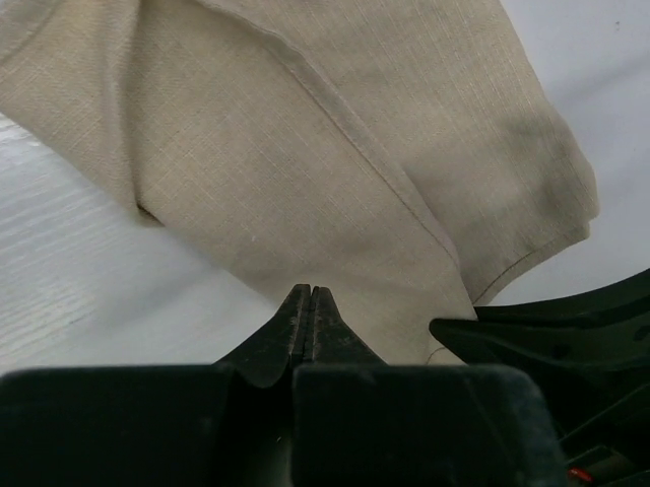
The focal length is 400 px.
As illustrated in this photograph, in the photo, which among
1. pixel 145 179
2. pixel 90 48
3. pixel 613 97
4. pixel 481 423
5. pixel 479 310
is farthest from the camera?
pixel 613 97

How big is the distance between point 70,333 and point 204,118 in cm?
10.8

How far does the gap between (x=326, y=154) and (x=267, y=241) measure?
0.157ft

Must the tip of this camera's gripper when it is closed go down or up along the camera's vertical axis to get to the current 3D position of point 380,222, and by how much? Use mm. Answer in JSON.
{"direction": "up", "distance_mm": 29}

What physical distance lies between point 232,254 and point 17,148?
87 mm

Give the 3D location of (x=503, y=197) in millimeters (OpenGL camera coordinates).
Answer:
(102, 30, -231)

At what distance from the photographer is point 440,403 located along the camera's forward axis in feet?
0.104

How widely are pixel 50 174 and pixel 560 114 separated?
0.853 feet

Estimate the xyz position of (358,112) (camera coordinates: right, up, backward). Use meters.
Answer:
(0.014, 0.064, -0.185)

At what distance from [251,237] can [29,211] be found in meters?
0.084

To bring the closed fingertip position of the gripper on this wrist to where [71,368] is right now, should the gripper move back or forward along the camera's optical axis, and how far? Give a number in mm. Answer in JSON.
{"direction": "back", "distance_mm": 115}

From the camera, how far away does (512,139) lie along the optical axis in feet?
0.716

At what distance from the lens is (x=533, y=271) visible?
0.891ft

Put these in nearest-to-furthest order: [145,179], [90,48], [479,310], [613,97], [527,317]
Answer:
[90,48] < [145,179] < [527,317] < [479,310] < [613,97]

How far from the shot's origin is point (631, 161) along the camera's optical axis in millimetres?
273

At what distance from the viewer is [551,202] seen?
236 mm

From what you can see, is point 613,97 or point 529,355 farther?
point 613,97

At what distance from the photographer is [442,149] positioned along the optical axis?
20.7 centimetres

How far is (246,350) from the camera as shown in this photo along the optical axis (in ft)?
0.281

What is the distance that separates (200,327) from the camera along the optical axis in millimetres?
190

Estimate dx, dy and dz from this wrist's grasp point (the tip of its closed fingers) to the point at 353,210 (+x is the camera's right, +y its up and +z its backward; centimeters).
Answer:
(1.8, 3.5, -3.9)

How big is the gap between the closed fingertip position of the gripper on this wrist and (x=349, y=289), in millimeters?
56

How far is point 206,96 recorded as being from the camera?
160 millimetres

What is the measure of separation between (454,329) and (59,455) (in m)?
0.195

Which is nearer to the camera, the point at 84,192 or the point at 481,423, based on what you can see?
the point at 481,423

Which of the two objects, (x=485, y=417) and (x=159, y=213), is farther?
(x=159, y=213)

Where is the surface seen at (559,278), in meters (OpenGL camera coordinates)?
(0.168, -0.021, -0.286)
